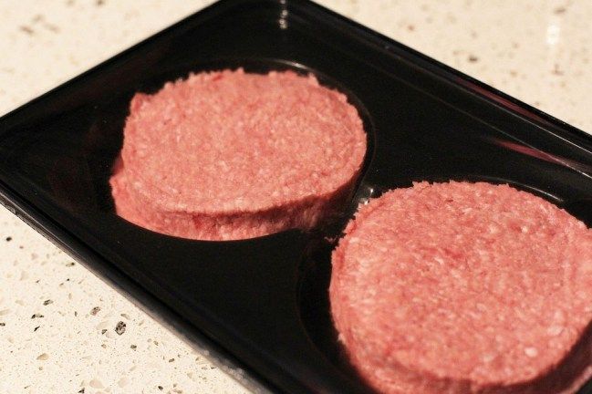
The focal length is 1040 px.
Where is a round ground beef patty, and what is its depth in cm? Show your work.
Pixel: (236, 155)
Endpoints: (114, 171), (364, 139)
Size in pixels = √((364 - 114)² + (171 - 139)²) = 252 px
Physical size ≈ 10.3 cm
Distance from the camera = focal length · physical size / size in pixels = 1040 · 10.3 / 252 = 42.5 cm
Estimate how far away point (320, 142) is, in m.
0.428
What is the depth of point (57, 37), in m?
0.542
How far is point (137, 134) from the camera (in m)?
0.436
